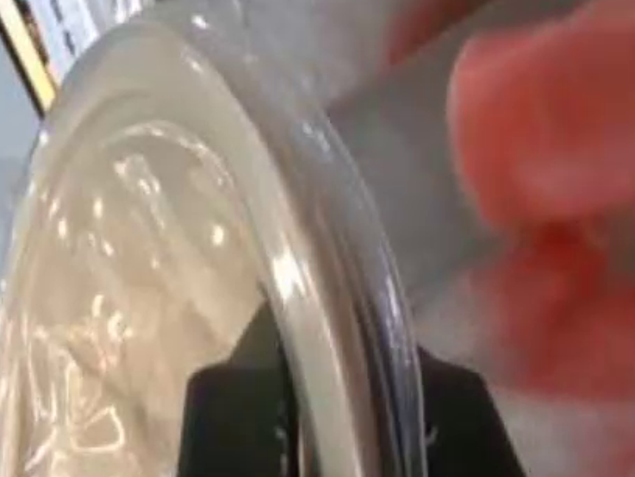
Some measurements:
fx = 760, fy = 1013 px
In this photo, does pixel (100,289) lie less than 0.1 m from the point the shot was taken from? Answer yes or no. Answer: no
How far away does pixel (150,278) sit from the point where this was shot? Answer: Roughly 0.174 m.
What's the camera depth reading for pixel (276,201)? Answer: Maybe 0.122 m.
